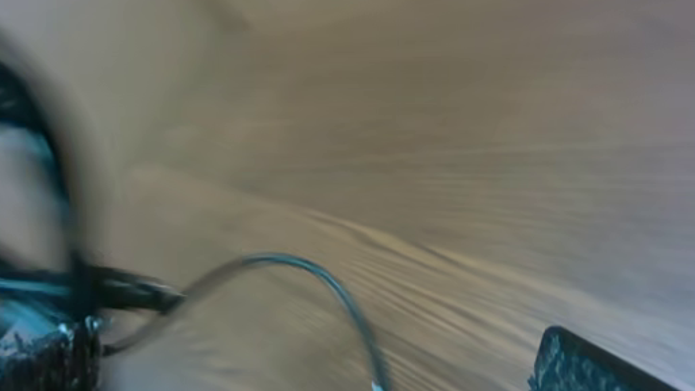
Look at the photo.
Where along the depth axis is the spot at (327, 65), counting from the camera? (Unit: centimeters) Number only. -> 61.0
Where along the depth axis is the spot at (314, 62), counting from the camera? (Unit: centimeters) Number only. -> 63.7
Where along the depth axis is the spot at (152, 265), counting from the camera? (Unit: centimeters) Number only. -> 59.2
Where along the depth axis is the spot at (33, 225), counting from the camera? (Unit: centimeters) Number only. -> 79.0
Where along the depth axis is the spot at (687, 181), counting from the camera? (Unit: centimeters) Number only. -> 26.2
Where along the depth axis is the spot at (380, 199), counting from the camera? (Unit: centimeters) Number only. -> 40.2
